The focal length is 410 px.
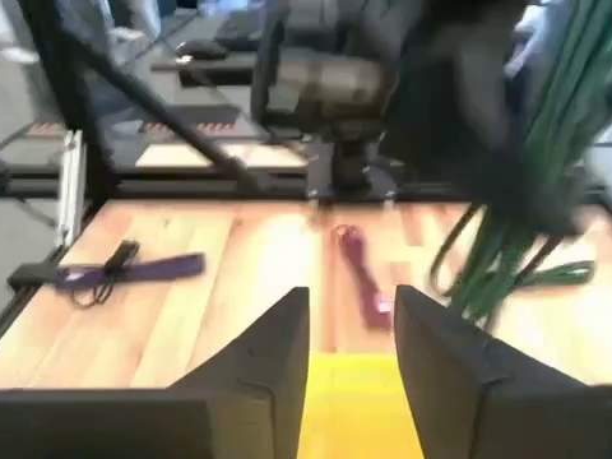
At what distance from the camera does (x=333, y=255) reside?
0.502 meters

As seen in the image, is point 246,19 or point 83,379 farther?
point 246,19

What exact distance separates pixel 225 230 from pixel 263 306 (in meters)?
0.151

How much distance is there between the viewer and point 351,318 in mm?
423

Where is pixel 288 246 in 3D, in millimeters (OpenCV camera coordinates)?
(-21, 22, 520)

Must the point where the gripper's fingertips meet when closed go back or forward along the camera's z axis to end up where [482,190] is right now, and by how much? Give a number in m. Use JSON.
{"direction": "forward", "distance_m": 0.045}

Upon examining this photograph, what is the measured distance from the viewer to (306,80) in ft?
0.543

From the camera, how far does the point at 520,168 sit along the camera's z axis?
5.67 inches

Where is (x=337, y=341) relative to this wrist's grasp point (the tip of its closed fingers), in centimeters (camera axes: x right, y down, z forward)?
(1.7, 8.9, 29.2)

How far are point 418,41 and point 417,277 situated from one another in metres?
0.347

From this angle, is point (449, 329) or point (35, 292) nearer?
point (449, 329)

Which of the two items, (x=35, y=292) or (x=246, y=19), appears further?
(x=246, y=19)

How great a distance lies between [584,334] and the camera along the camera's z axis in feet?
1.306

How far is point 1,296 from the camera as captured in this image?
471 millimetres

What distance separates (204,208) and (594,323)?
1.602 ft

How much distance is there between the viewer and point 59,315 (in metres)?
0.431

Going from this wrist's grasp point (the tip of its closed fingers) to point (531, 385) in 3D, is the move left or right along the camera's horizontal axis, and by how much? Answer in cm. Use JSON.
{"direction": "right", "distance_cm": 1.9}

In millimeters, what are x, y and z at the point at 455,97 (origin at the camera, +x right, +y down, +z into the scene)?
(56, -50, 154)

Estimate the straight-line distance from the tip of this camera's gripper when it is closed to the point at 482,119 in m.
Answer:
0.090

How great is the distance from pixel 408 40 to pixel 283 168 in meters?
0.476

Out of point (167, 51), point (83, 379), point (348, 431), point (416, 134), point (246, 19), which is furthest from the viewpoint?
point (246, 19)

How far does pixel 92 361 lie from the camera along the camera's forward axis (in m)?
0.386

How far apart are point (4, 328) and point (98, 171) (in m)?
0.243

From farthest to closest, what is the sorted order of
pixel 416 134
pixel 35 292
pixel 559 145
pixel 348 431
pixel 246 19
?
pixel 246 19 > pixel 35 292 > pixel 348 431 > pixel 416 134 > pixel 559 145

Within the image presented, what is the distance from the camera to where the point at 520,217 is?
145 mm

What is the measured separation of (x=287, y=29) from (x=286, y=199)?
44.2 centimetres

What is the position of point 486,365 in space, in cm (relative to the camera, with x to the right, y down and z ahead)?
(2.9, 2.2, 6.5)
